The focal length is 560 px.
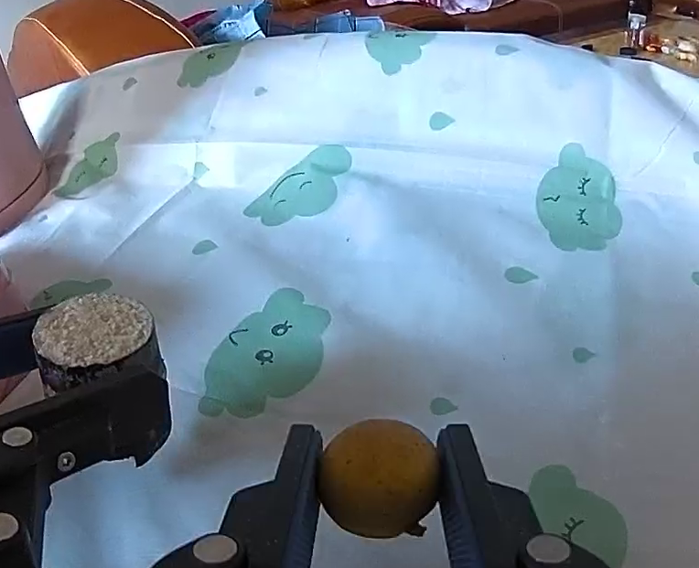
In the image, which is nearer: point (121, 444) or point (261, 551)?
point (261, 551)

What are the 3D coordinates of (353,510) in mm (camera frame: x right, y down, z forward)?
(1, 43, 101)

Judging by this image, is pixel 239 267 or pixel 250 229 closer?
pixel 239 267

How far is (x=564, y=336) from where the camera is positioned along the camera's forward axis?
7.78 inches

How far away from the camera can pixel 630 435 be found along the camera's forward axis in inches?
6.24

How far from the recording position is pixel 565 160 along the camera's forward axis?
0.271 m

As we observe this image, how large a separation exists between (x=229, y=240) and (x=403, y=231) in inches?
3.44

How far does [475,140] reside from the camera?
29.0 cm

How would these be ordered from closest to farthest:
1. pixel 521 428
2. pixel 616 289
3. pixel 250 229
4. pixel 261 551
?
1. pixel 261 551
2. pixel 521 428
3. pixel 616 289
4. pixel 250 229

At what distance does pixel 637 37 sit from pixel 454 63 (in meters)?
1.627

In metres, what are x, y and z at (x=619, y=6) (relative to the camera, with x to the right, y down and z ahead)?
(1.482, -1.557, 2.588)

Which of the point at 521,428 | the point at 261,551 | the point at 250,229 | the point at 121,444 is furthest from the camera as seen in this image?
the point at 250,229

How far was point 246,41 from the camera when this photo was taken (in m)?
0.364

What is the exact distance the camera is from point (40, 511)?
3.72 inches

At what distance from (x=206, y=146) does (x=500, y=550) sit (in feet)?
1.027

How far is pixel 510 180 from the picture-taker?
0.913 feet

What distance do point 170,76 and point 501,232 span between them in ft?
0.855

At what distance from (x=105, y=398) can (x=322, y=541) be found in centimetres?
7.2

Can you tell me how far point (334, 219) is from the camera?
0.277m

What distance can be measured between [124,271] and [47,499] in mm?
180

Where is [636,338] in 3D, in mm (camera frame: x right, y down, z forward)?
(107, 20, 191)

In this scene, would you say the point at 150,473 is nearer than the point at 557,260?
Yes

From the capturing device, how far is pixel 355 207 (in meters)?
0.282
